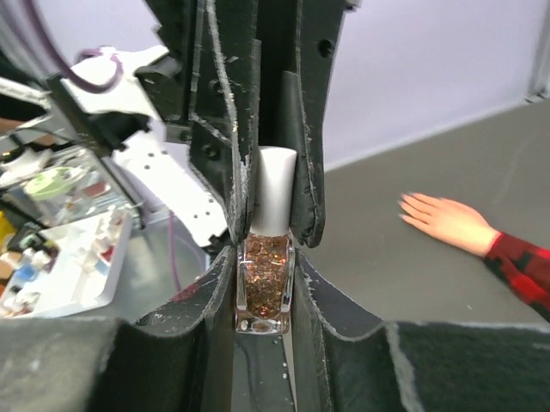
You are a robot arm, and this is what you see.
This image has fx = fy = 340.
how far is it the surface at x=473, y=63 to the surface at x=359, y=191
(in centimeters) -> about 39.6cm
How far into the scene is the surface at x=51, y=196, counting from the camera (centimeters)? -> about 83.6cm
Estimate the camera's range to the surface at x=359, y=191. (in centimeters) -> about 72.3cm
